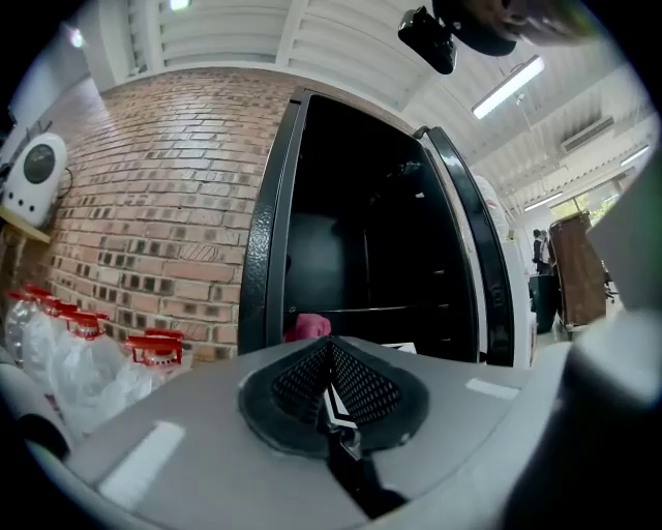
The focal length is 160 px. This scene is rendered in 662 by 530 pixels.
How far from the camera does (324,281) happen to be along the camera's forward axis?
1.543 ft

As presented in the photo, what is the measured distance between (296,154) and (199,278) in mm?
456

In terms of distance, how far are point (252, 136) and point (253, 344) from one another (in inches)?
33.54

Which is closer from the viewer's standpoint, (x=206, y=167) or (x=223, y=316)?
(x=223, y=316)

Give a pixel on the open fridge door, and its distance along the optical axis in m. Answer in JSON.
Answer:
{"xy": [471, 247], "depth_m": 0.246}

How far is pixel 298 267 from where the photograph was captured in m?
0.450

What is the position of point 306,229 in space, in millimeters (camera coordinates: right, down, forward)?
(-78, -104, 489)

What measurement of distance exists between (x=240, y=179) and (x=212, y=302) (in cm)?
44.8

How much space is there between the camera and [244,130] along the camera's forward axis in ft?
1.821

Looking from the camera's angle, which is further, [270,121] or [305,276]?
[270,121]

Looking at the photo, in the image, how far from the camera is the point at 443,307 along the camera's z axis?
278 millimetres

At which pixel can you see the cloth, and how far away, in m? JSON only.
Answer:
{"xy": [308, 327], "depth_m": 0.240}

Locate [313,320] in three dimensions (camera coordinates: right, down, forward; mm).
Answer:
(-30, 100, 255)

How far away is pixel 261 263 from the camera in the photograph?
120mm

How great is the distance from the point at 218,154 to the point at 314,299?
2.288 ft

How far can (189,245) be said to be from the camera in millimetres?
392

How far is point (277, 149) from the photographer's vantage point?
0.155 metres

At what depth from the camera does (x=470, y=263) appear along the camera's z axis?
0.790 feet
